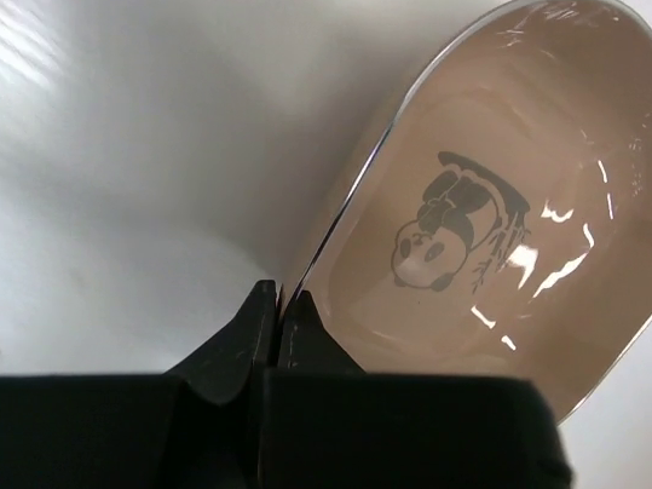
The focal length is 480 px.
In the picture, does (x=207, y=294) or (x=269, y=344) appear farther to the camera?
(x=207, y=294)

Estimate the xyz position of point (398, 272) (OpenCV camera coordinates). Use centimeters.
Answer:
(2.5, 1.0, 16.8)

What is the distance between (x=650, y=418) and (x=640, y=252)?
199 mm

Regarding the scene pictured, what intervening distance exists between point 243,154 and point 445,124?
6.5cm

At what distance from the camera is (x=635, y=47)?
5.98 inches

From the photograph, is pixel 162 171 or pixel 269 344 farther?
pixel 162 171

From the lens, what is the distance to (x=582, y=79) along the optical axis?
160mm

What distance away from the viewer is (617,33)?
14.9 cm

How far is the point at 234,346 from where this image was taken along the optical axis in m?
0.092

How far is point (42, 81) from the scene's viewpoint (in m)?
0.117

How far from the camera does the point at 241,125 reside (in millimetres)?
141

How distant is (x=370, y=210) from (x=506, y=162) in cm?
5.2

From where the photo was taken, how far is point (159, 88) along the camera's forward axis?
0.129 m

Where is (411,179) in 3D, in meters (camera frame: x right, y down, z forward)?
(0.028, -0.021, 0.156)

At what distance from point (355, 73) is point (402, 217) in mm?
49

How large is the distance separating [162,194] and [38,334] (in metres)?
0.058

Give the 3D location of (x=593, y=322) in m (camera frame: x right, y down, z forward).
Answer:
(0.104, 0.030, 0.189)

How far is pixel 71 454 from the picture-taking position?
0.099 feet

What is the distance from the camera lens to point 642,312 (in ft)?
0.592

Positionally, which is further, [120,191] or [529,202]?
[529,202]

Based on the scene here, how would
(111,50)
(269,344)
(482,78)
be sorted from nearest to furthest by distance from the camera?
(269,344) → (111,50) → (482,78)

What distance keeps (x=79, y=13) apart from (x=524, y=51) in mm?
129

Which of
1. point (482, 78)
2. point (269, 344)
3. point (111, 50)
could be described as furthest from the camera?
point (482, 78)
